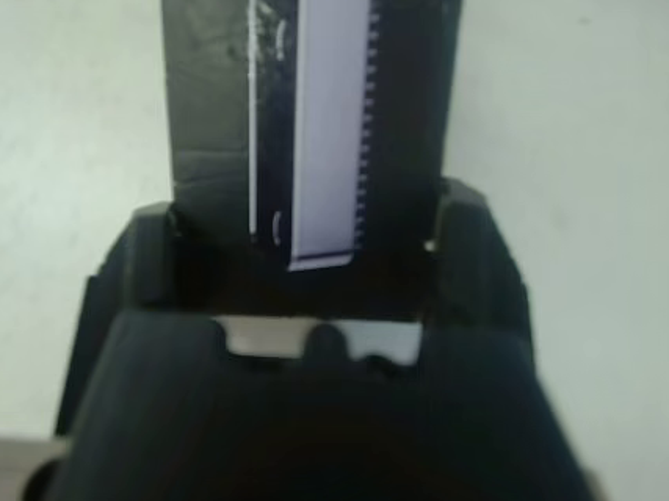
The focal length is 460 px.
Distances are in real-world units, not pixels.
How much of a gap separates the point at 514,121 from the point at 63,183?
146 millimetres

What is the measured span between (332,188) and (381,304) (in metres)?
0.03

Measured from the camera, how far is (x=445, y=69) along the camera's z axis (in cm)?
9.2

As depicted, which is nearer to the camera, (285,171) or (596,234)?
(285,171)

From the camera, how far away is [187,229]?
0.10 meters

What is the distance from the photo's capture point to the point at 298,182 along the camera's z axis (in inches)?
3.68

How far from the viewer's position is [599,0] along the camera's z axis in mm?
180

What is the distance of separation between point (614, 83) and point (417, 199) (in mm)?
120

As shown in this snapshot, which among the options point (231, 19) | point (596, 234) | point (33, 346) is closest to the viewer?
point (231, 19)

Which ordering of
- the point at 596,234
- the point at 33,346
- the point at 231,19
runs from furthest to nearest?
the point at 596,234
the point at 33,346
the point at 231,19

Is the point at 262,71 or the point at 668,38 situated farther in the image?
the point at 668,38

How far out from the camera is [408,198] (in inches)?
3.84

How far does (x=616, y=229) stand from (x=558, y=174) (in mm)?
25

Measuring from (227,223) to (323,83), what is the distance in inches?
1.33

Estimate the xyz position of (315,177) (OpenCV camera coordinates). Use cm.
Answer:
(-0.4, -1.5, 9.3)

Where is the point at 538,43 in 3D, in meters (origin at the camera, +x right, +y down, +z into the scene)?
(0.072, -0.074, 0.170)

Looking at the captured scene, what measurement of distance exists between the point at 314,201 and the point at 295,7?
3.6cm

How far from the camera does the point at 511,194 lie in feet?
0.51

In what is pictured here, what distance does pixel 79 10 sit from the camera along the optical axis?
142mm

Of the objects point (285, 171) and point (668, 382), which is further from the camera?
point (668, 382)

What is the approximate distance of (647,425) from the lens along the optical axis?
5.72 inches

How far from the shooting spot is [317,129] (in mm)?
90

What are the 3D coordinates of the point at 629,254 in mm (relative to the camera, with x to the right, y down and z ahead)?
(94, 1, 157)
